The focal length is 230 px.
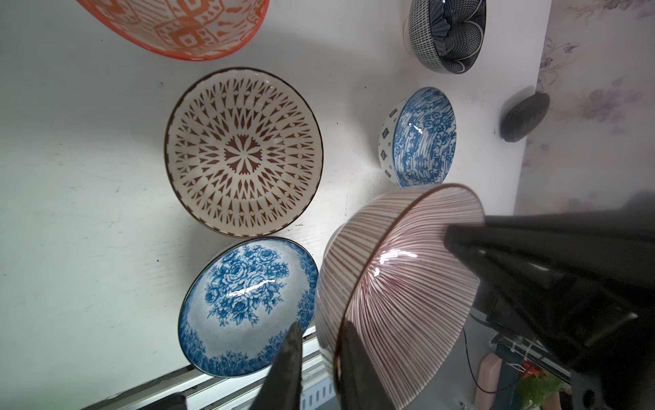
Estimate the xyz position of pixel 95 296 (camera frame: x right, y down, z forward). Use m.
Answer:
(-0.179, 0.069, 0.180)

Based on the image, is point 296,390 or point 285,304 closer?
point 296,390

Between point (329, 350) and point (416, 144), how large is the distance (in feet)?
0.975

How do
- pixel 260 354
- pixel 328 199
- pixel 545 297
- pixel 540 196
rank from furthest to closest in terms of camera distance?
pixel 540 196 → pixel 328 199 → pixel 260 354 → pixel 545 297

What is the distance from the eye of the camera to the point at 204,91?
0.494ft

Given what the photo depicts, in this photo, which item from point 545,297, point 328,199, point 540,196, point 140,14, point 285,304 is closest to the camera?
point 545,297

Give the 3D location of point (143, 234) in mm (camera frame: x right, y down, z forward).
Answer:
(-148, 25, 189)

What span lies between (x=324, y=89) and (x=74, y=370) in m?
0.319

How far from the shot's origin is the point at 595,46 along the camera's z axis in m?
0.520

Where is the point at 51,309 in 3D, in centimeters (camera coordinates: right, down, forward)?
(-20.0, 7.4, 16.8)

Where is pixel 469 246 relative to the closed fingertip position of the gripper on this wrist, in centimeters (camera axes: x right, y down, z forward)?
(8.4, -2.7, 3.7)

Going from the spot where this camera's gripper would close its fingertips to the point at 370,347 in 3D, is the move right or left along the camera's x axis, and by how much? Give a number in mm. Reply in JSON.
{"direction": "right", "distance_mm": 30}

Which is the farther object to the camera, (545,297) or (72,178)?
(72,178)

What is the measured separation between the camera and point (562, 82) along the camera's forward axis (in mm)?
569

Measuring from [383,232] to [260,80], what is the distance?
0.140 m

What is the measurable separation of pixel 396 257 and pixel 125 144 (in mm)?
214

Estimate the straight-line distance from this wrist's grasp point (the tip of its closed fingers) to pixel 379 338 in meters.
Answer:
0.071

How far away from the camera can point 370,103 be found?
0.943ft

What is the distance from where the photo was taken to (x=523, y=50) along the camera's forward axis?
470 mm

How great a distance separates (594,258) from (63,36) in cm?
31.5

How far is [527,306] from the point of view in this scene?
12.5 cm

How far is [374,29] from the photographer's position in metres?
0.271

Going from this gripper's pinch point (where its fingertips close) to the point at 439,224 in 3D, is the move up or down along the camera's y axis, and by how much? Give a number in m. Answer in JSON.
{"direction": "up", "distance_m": 0.038}

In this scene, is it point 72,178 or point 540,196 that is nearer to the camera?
point 72,178

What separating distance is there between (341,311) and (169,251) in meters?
0.186

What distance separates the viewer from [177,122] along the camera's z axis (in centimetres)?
14.4

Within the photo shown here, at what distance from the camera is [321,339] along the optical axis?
0.090 m
